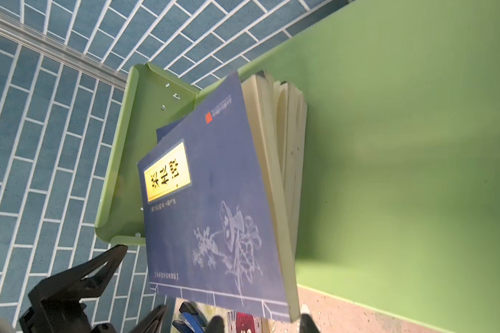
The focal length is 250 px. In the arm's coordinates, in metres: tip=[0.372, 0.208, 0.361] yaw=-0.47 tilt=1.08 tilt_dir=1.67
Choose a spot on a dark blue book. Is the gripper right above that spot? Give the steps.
Dark blue book: pixel (213, 255)
Spot straight below the gripper: (343, 314)
Gap right in the picture ≈ -0.073 m
Gap up in the picture ≈ 0.035 m
Picture right, in the arm's axes = (cos(yaw), sin(yaw)) = (cos(-0.47), sin(-0.47)) = (0.892, -0.453)
Picture up, in the arm's axes = (-sin(yaw), cos(yaw)) = (0.453, 0.892)
Move = gap right · picture right + gap up · picture up = -0.073 · (0.892, -0.453) + 0.035 · (0.453, 0.892) = (-0.049, 0.064) m
New position = tip + move = (0.372, 0.208) + (-0.049, 0.064) = (0.323, 0.272) m
Distance to move = √((-0.049)² + 0.064²) = 0.081 m
Lined up (within 0.02 m)? 0.081 ≥ 0.02, so no
